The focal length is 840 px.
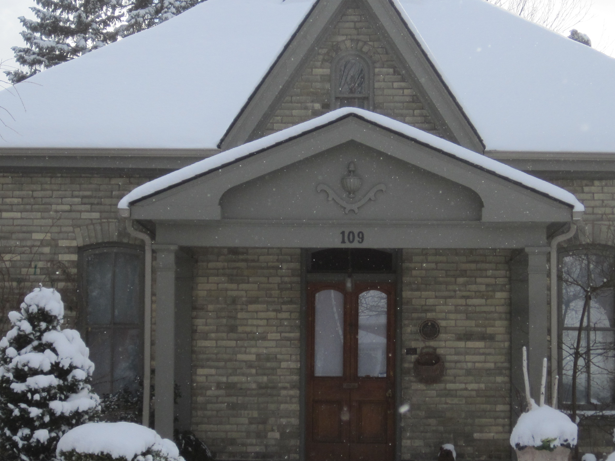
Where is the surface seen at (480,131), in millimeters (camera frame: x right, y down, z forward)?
(2237, -1276, 10799)

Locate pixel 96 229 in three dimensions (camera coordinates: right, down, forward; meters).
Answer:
(-2.68, -0.01, 10.89)

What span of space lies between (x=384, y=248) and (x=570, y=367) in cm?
313

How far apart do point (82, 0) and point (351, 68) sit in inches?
768

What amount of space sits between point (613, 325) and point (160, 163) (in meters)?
6.19

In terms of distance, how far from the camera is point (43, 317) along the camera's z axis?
8316 millimetres

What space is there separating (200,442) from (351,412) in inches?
77.2

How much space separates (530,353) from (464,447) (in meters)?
2.45

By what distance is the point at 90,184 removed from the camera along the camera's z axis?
1098cm

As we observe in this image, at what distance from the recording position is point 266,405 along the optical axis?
10676 mm

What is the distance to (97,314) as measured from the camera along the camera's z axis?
36.4 ft

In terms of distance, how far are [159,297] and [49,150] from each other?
9.78 ft

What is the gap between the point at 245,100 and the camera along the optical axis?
11.3 m

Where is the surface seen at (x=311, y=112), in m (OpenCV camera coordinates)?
(0.05, -1.54, 11.03)

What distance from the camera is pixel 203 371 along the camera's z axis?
35.2 feet

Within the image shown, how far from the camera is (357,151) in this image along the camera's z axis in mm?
8842

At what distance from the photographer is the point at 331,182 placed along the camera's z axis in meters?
8.79

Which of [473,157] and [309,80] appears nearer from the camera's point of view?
[473,157]

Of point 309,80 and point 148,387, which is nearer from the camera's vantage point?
point 148,387

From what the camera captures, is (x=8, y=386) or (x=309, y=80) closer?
(x=8, y=386)

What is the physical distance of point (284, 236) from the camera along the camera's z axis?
879cm
